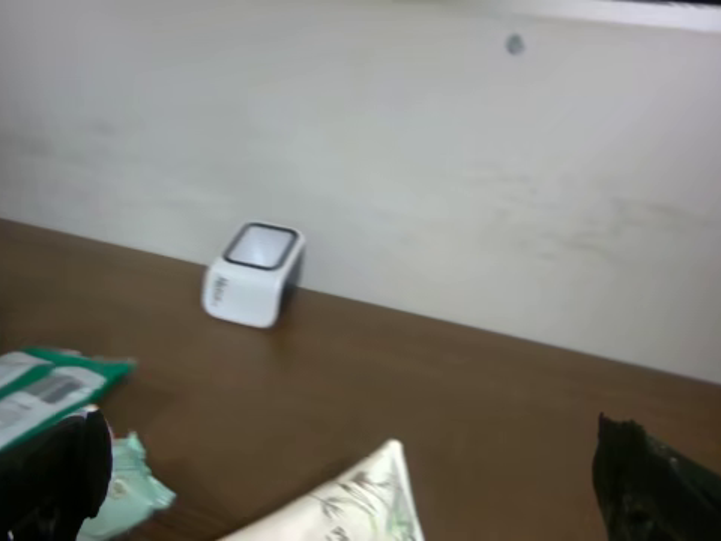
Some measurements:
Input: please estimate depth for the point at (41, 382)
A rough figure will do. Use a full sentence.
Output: The estimated depth of the point at (41, 382) from the camera is 37 centimeters.
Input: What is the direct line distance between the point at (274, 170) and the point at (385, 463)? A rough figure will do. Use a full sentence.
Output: The straight-line distance between the point at (274, 170) and the point at (385, 463) is 44 centimeters.
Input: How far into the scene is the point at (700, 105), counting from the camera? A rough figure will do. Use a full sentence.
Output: Looking through the camera, the point at (700, 105) is about 52 centimeters away.
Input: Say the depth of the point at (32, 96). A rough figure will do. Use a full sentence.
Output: From the viewpoint of this photo, the point at (32, 96) is 69 centimeters away.
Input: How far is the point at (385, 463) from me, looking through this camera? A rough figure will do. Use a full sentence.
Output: Seen from the camera, the point at (385, 463) lies at a depth of 30 centimeters.
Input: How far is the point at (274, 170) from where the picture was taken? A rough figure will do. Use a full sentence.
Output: Measured from the camera, the point at (274, 170) is 64 centimeters away.
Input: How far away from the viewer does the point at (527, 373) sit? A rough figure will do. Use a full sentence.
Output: The depth of the point at (527, 373) is 55 centimeters.
